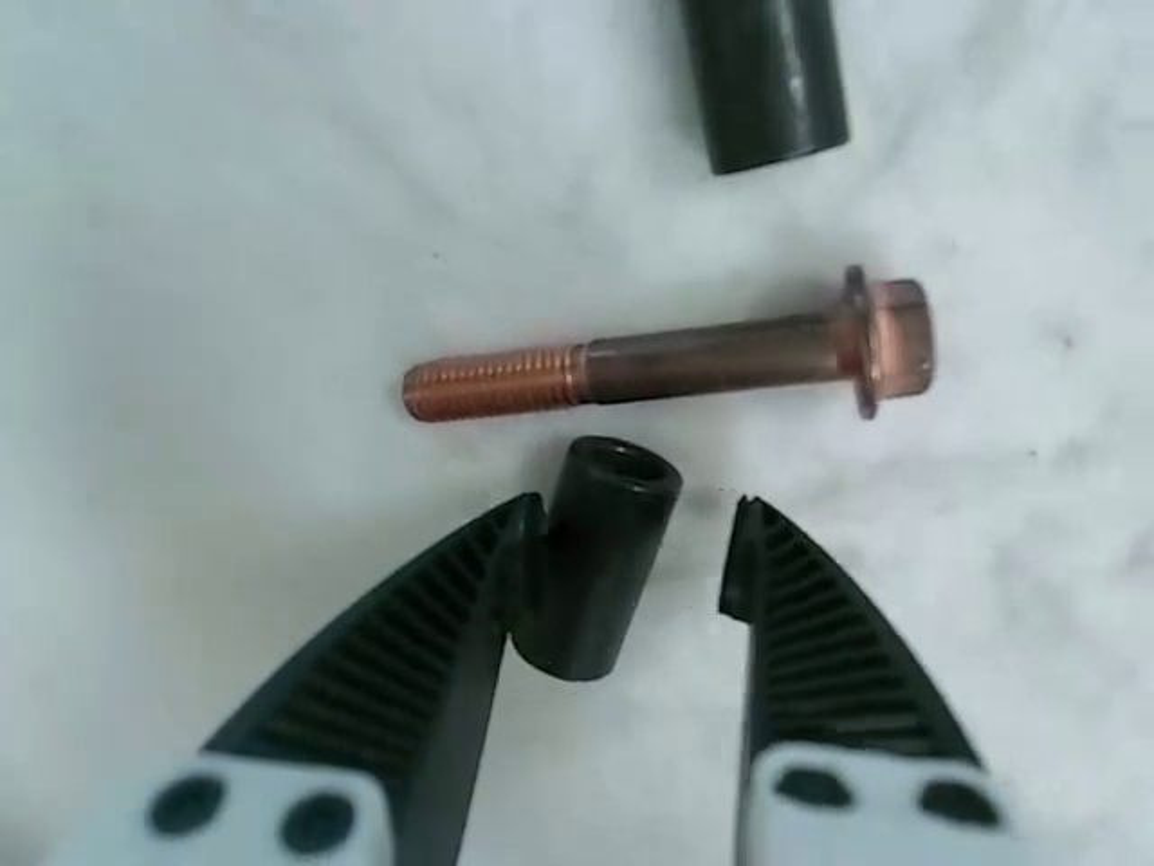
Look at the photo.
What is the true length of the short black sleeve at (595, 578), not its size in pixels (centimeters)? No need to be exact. around 4 centimetres
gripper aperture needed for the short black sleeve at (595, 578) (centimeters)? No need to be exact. Somewhere near 2 centimetres.
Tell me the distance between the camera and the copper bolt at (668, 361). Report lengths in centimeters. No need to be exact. Somewhere near 12 centimetres.
